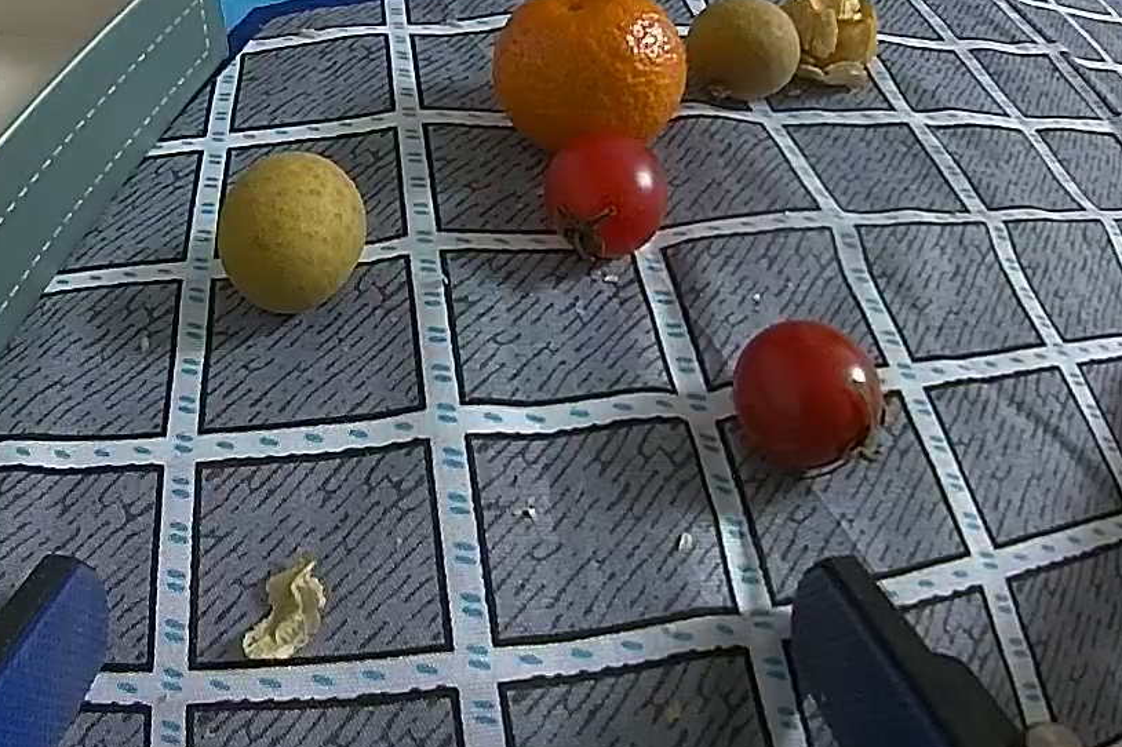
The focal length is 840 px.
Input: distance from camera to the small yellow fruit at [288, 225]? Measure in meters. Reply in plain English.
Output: The small yellow fruit at [288, 225] lies at roughly 0.138 meters from the camera.
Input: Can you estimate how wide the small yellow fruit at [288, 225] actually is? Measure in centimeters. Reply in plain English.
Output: The small yellow fruit at [288, 225] is approximately 2.7 centimeters in width.
